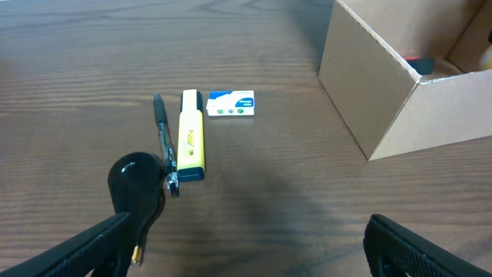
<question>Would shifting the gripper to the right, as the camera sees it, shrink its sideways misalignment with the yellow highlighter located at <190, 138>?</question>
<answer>No</answer>
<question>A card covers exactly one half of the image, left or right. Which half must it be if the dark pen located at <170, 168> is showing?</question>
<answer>Right</answer>
